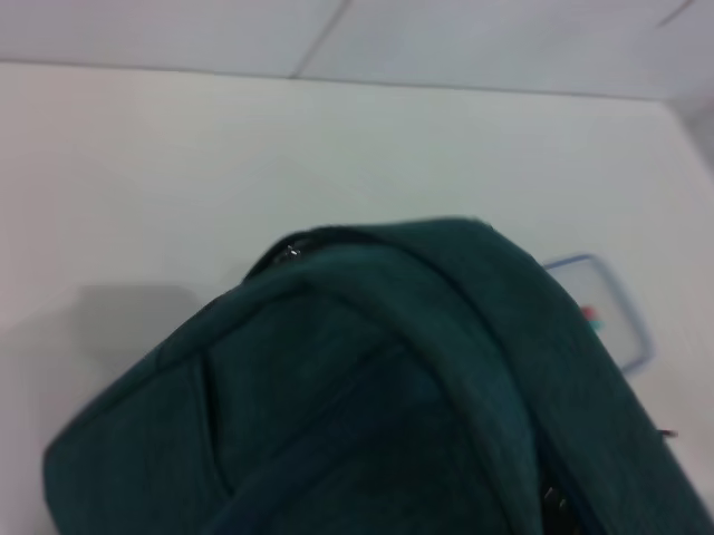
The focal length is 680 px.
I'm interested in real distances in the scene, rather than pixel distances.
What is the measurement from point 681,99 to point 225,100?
70.4cm

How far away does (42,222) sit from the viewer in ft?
1.144

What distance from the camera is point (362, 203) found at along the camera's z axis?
49.4 centimetres

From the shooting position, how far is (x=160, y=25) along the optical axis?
401mm

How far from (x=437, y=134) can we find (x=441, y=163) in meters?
0.033

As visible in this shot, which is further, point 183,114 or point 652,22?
point 652,22

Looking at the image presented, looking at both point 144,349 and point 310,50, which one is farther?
point 310,50

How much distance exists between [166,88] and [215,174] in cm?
6.6

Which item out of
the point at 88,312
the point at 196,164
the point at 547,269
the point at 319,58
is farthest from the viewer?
the point at 547,269

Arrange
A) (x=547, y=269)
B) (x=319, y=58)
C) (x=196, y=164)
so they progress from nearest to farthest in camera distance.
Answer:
(x=196, y=164) → (x=319, y=58) → (x=547, y=269)

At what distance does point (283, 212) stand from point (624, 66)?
47.9 cm

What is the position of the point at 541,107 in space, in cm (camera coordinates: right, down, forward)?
(20.1, -17.2, 71.8)

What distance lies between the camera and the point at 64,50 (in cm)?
39.0

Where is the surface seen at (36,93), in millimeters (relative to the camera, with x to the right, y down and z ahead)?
(-175, -99, 382)

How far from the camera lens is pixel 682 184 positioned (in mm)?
834

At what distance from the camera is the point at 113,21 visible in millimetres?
383

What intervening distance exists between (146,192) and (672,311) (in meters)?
0.527

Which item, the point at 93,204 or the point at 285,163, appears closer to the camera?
the point at 93,204

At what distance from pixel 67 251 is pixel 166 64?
15.3 centimetres

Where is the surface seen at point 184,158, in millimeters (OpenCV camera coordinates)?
(-102, -69, 419)

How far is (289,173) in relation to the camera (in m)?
0.465

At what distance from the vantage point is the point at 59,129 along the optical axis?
37.9 cm

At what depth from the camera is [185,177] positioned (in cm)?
41.3
